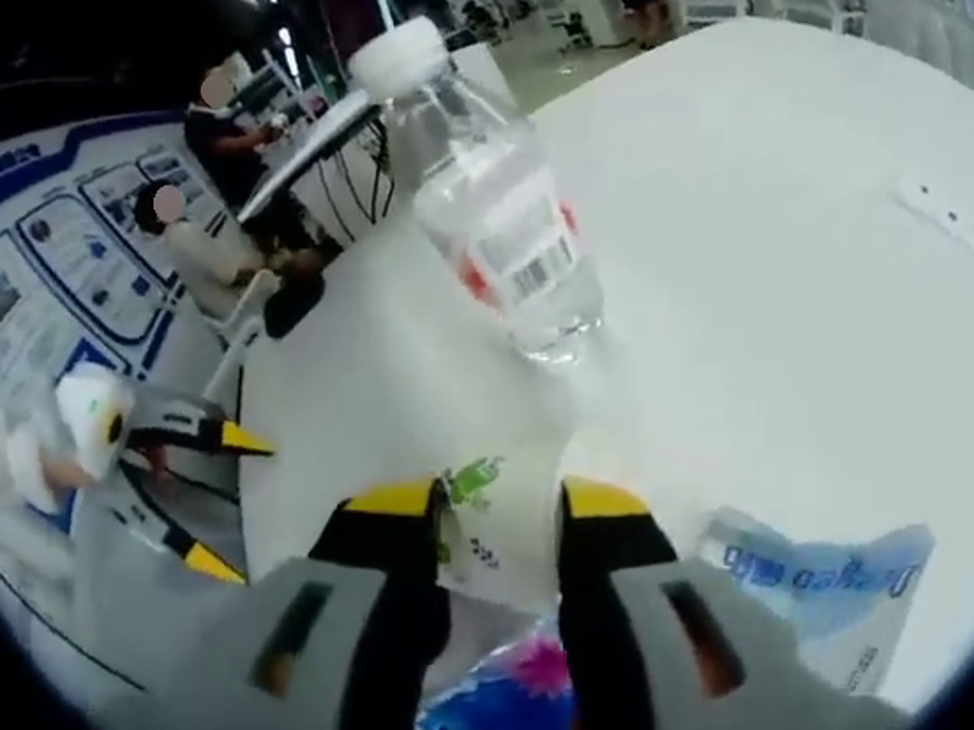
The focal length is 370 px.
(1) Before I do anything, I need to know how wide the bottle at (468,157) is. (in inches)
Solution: It's about 2.0 inches across.
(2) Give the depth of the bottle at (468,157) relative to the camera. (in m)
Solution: Looks like 0.112 meters.
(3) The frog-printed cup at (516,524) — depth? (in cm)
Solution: It's about 9.8 centimeters away.
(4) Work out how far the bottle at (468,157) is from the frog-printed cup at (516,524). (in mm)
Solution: That's roughly 115 millimeters.
